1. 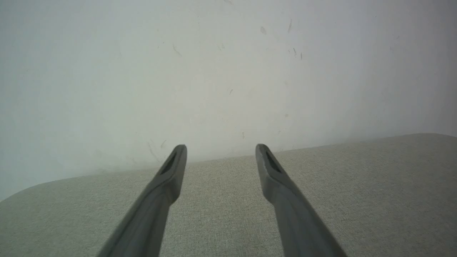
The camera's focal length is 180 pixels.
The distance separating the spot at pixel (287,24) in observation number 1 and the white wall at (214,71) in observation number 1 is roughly 19.4 centimeters.
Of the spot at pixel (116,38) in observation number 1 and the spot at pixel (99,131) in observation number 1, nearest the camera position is the spot at pixel (116,38) in observation number 1.
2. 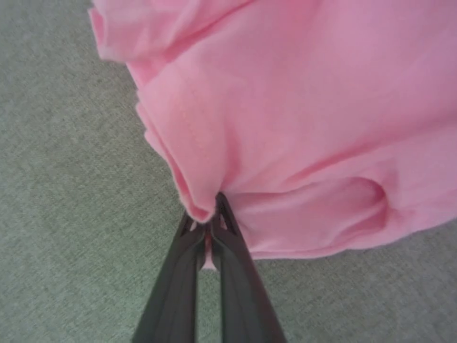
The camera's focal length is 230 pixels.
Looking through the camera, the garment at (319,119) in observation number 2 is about 10.2 centimeters away.
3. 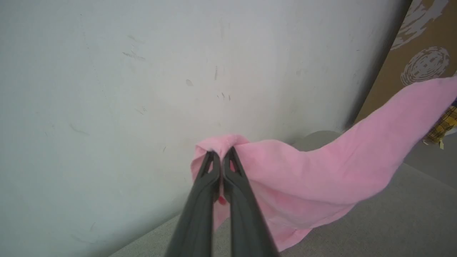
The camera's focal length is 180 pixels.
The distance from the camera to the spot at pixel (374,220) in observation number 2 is 10.0 centimeters.
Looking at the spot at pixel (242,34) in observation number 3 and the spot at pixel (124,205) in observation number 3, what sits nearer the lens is the spot at pixel (242,34) in observation number 3.
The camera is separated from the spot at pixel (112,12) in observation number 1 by 35.3 centimeters.
